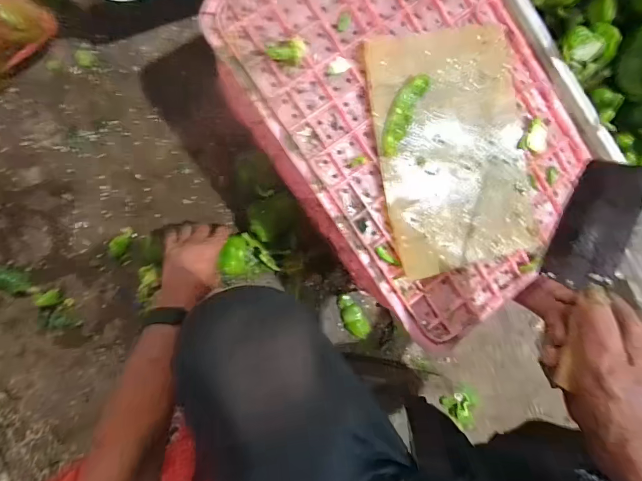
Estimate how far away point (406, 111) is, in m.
0.42
